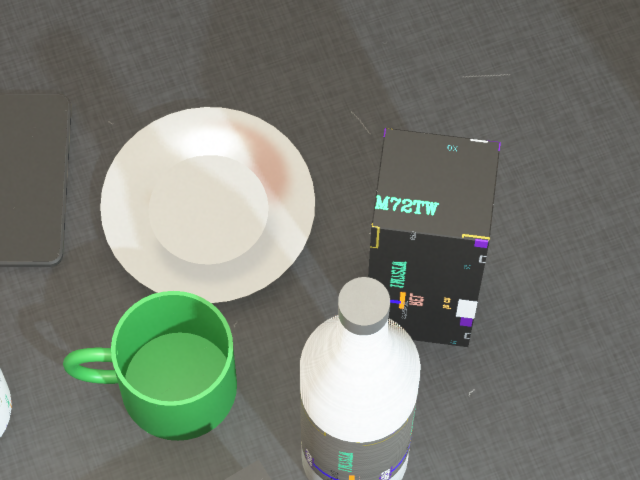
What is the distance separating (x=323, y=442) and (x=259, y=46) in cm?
38.3

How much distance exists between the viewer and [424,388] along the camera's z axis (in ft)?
4.88

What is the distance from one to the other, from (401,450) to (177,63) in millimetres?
385

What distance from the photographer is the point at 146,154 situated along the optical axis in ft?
5.08

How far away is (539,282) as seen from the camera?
4.989ft

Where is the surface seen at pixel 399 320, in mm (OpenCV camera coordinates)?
(57, 57, 1468)

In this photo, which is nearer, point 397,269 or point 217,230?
point 397,269

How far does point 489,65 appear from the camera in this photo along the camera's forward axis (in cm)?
159.1

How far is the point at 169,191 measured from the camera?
5.066ft

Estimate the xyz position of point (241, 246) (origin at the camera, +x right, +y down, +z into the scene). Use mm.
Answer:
(-58, 5, 1527)

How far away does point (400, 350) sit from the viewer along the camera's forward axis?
1268mm

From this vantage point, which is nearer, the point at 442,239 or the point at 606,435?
the point at 442,239

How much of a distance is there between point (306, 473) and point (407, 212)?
23.4 cm

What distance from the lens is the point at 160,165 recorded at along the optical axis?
5.083 feet

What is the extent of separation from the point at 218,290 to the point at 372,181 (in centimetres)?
14.8

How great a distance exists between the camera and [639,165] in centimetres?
155.8

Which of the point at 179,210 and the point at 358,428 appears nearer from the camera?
the point at 358,428
